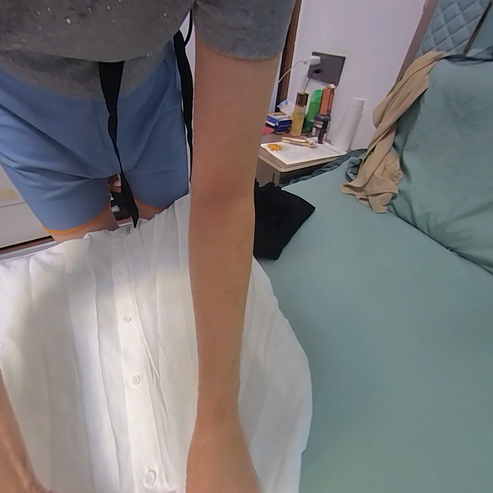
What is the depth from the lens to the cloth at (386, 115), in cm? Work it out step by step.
Edge pixels: (440, 51), (373, 212)
True size across the view ≈ 45.8 cm
Size in the image = √((440 − 373)² + (212 − 51)²) = 174 px
Focal length ≈ 240 px
Depth = focal length × true size ÷ size in the image = 240 × 45.8 ÷ 174 = 63.2 cm
